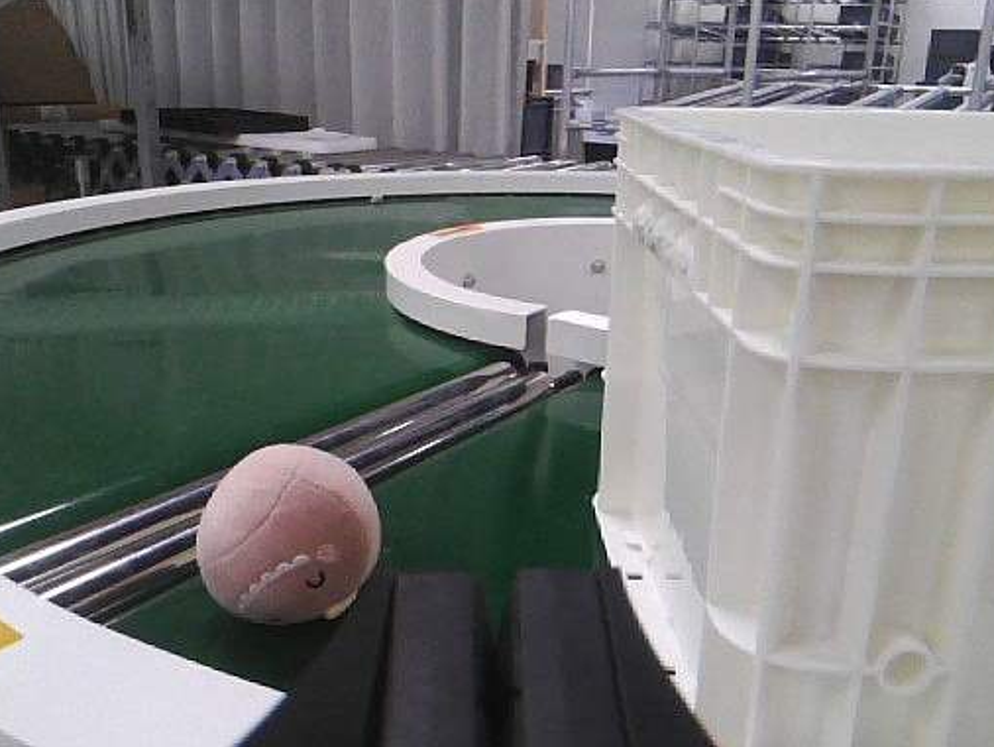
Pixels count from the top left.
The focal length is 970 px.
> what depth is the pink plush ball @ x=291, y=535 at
around 42.3 centimetres
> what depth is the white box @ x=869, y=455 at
around 26.8 centimetres
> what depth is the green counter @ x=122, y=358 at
around 80.9 centimetres
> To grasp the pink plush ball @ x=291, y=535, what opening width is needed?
around 8.2 centimetres
